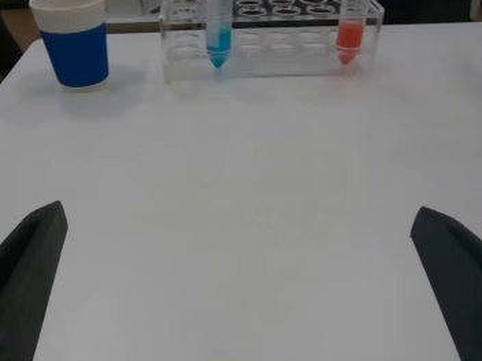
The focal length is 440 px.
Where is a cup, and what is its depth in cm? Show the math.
Position in the image: (69, 11)
Edge pixels: (44, 41), (106, 38)
Size in pixels = sqrt((106 - 44)**2 + (41 - 38)**2) = 62 px
Actual size ~ 6.3 cm
Depth = focal length * actual size / size in pixels = 440 * 6.3 / 62 = 44.7 cm
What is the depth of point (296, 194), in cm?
35.5
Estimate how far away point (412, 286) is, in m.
0.284
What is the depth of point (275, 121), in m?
0.439
